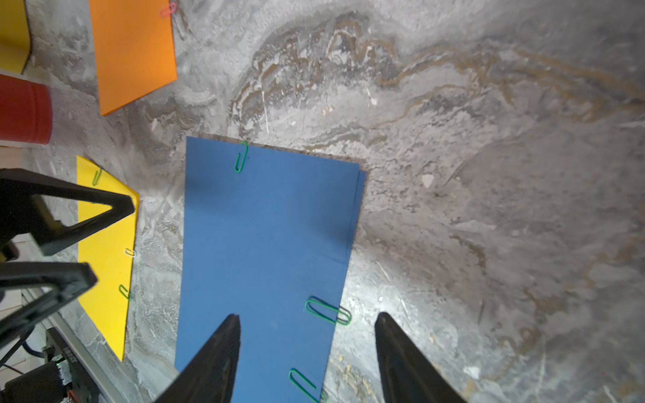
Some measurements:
### Estimate, in the real 3D scene, the distance from point (x=347, y=141) to point (x=282, y=167).
1.8 inches

### Estimate how far point (x=533, y=358) lies from point (x=236, y=360) in the physical scene.
4.9 inches

### Is point (x=347, y=141) less than 10 inches from the camera? Yes or no?
yes

### Need the closer of point (x=136, y=189) and point (x=533, y=358) to the camera.
point (x=533, y=358)

### Distance from camera: which is greater, point (x=282, y=167) or point (x=66, y=156)?
point (x=66, y=156)

### Give me the range from the camera to point (x=236, y=360).
3.6 inches

### Give an estimate of the distance between point (x=136, y=189) and point (x=66, y=156).
8.3 inches

